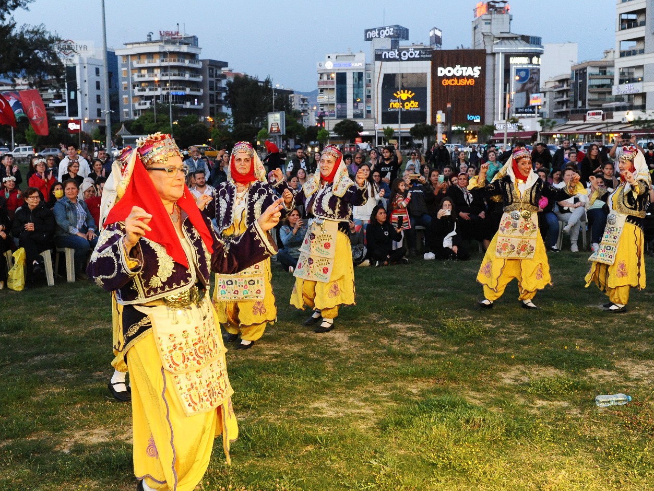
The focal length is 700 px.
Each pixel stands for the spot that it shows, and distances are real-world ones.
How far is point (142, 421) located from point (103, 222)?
44.0 inches

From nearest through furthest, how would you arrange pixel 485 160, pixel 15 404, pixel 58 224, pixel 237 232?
1. pixel 15 404
2. pixel 237 232
3. pixel 58 224
4. pixel 485 160

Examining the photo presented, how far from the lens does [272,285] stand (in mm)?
10361

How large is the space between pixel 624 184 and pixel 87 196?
27.3 feet

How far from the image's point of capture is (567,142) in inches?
751

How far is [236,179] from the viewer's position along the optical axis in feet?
23.4

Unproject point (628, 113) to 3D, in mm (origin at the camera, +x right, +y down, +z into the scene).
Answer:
(25156, -11033, 59238)

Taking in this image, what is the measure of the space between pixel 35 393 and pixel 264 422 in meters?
2.14

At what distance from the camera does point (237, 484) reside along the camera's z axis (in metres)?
4.17

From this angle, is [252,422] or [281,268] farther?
[281,268]

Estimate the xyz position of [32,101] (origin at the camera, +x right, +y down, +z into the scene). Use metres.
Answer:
(-8.16, -4.00, 18.97)

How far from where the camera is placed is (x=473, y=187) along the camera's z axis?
9.21m

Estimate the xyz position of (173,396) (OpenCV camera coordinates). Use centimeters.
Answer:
(-78, 77, 354)

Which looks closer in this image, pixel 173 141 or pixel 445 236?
pixel 173 141

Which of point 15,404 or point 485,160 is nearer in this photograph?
point 15,404

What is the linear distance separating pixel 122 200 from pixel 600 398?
405 centimetres

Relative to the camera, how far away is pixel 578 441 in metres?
4.82

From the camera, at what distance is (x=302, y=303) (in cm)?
828

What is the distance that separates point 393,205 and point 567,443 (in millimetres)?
8071

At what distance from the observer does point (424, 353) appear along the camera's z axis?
6.99 meters

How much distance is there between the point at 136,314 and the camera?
365cm

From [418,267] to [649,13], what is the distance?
55635mm

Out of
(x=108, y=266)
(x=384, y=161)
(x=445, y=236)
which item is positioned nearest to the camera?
(x=108, y=266)
